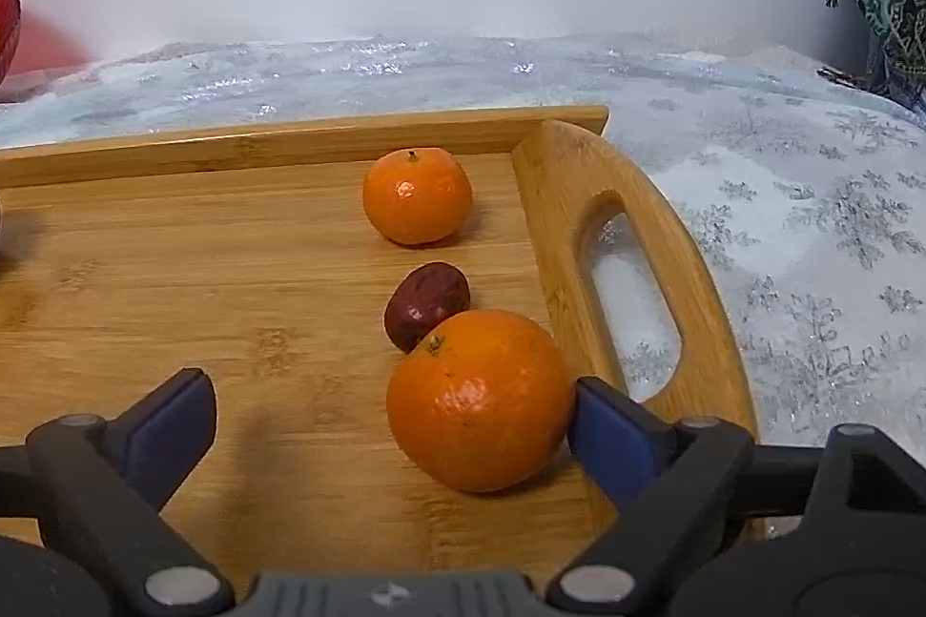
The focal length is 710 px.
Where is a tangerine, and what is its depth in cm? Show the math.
Location: (479, 400)
Opposite edges: (418, 469), (551, 336)
Apparent span = sqrt((551 - 418)**2 + (469 - 336)**2) = 188 px
Actual span ~ 4.0 cm
Distance from the camera = focal length * actual span / apparent span = 710 * 4.0 / 188 = 15.1 cm
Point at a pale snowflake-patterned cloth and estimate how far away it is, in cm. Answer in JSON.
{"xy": [879, 271], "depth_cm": 22.5}
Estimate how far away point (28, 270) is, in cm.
25.1
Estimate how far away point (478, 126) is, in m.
0.30
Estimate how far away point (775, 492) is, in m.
0.08
